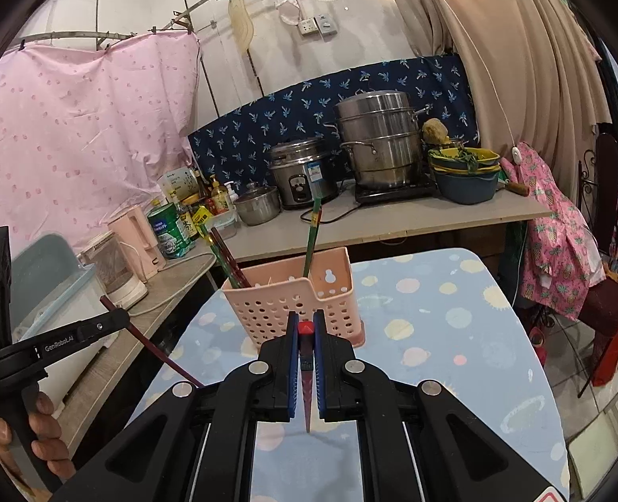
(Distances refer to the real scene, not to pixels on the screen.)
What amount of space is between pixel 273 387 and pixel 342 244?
23.04 inches

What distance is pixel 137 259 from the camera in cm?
67.0

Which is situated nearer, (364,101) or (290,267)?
(290,267)

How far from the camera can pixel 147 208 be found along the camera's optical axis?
36.29 inches

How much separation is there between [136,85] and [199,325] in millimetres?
1135

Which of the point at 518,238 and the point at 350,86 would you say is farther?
the point at 350,86

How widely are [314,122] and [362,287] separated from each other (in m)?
0.859

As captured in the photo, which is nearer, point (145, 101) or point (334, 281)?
point (334, 281)

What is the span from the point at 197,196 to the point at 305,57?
2.966ft

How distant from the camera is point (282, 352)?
0.278 ft

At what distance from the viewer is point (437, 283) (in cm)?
42.8

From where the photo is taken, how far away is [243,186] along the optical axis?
1.312 meters

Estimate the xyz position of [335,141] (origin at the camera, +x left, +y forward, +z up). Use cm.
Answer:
(-12.2, 106.3, 51.1)

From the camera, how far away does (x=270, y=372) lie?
0.070 meters

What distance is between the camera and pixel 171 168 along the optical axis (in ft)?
3.619

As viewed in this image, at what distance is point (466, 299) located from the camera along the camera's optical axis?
1.194 feet

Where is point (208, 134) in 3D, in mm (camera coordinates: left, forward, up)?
(538, 1144, 630)

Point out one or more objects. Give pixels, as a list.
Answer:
- bright red chopstick (305,329)
